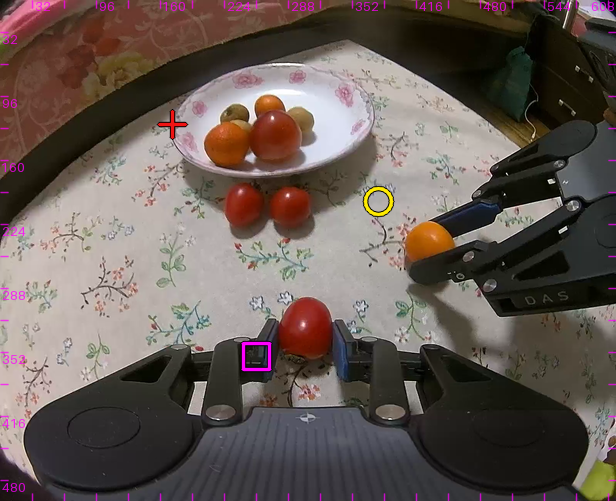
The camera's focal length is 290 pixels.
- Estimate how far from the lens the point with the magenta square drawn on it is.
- about 10.4 cm
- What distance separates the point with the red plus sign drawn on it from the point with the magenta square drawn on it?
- about 21.1 cm
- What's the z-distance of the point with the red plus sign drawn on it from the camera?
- about 21.0 cm
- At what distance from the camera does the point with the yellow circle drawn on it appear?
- about 21.3 cm
